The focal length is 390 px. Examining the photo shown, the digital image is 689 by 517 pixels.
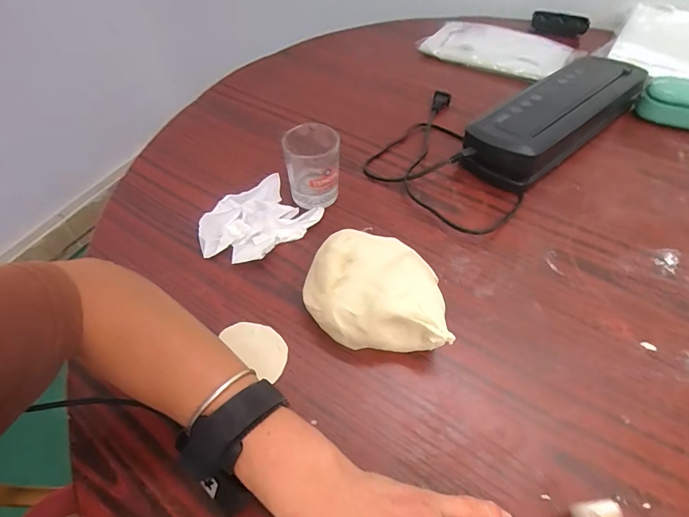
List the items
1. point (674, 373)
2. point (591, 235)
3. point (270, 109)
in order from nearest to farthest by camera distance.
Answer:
point (674, 373)
point (591, 235)
point (270, 109)

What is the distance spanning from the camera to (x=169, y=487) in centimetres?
31.1

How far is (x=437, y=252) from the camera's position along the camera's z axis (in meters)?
0.450

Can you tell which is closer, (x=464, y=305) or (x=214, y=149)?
(x=464, y=305)

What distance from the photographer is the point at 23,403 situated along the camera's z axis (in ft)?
0.831

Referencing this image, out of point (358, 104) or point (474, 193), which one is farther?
point (358, 104)

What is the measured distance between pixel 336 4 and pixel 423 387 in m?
0.690

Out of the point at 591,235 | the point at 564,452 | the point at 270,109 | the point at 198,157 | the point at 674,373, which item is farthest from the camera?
the point at 270,109

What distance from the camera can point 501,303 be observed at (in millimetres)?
411

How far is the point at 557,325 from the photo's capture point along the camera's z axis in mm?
392

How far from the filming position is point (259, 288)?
429 millimetres

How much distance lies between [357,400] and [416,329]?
0.084 meters

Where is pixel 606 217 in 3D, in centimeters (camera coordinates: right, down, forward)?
(32.5, -5.1, 48.2)

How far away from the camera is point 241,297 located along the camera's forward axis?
1.391 feet

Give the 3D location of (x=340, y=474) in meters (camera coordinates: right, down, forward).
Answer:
(-0.002, 0.139, 0.251)

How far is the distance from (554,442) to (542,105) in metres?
0.426

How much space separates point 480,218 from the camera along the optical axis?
1.596 feet

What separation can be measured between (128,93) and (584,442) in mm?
903

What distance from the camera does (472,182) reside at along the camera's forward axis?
20.35 inches

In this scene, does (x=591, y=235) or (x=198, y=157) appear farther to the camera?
(x=198, y=157)

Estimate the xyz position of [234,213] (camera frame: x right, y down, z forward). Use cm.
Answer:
(-13.5, -5.5, 47.8)

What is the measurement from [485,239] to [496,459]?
23.6 cm
